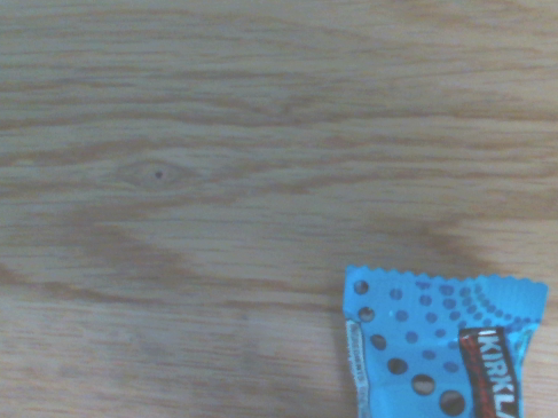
I'd like the distance from the camera to the point at column 523, row 32. [inches]
6.7
So how far is the point at column 416, row 200 from the point at column 324, row 2, in inches?
2.1
I want to know how far the point at column 29, row 219 is from the camera. [inches]
6.4
